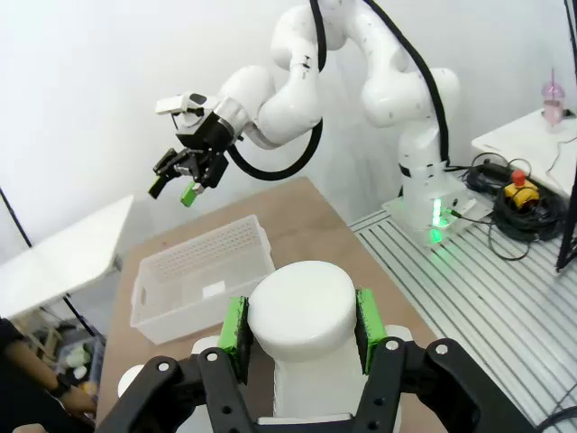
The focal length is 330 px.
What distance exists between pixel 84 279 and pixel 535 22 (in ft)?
7.088

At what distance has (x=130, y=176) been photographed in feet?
3.984

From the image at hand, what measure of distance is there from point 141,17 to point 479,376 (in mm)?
1287

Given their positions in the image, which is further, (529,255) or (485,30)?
(485,30)

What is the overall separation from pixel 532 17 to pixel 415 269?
1.468m

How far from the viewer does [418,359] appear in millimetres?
109

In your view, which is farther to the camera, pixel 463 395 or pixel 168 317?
pixel 168 317

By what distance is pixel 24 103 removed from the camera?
968mm

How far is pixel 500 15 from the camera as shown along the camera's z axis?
3.357 ft

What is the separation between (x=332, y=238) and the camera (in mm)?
631

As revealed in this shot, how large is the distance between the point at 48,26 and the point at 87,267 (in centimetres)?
94.2

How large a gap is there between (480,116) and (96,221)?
177.5 centimetres

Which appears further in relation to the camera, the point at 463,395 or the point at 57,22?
the point at 57,22

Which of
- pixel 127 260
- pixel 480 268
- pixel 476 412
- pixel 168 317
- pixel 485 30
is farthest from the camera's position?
pixel 485 30

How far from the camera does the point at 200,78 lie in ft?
3.520

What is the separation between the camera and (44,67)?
0.923 m

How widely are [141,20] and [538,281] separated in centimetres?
138.4

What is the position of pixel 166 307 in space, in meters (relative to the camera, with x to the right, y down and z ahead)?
(-0.246, 0.173, 0.613)

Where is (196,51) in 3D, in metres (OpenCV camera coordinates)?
(-0.324, -0.600, 1.023)

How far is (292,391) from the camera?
14.8 cm

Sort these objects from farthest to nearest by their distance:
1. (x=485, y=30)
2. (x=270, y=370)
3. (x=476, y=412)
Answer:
(x=485, y=30), (x=270, y=370), (x=476, y=412)

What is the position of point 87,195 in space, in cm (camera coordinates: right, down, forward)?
(-86.8, -11.1, 122.2)

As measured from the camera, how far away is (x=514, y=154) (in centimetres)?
75.4
